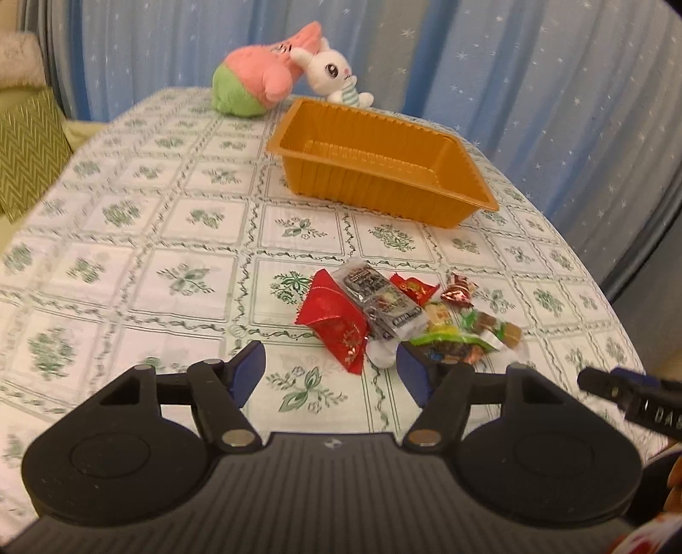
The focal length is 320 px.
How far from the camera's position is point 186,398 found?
3.27 inches

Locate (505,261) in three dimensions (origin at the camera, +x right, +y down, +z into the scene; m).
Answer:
(0.223, -0.011, 0.367)

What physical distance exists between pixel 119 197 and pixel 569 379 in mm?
530

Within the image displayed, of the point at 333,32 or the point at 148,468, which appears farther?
the point at 333,32

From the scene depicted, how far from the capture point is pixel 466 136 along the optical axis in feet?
2.775

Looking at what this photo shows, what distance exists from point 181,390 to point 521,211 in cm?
57.1

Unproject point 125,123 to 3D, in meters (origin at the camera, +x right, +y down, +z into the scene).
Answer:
(-0.368, -0.261, 0.436)

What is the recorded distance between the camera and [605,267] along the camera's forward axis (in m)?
0.945

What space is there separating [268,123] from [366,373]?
0.462 metres

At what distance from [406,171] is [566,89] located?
718 millimetres

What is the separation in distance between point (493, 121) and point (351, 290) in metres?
0.883

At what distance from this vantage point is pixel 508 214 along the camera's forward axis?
0.466 m

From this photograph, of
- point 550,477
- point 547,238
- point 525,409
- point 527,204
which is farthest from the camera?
point 527,204

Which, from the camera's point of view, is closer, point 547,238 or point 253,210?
point 253,210

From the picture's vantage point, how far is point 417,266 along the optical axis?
1.050 ft

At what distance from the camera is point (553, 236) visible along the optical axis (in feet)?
1.512

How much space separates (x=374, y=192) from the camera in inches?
13.64

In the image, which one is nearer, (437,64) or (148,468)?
(148,468)

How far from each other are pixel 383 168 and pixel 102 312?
41.0 cm

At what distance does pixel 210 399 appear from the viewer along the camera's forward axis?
74 mm

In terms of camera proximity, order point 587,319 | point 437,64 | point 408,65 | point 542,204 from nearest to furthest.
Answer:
1. point 587,319
2. point 408,65
3. point 437,64
4. point 542,204

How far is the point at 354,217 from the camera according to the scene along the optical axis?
0.359m

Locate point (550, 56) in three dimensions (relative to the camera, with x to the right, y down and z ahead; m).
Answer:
(0.632, -0.616, 0.597)
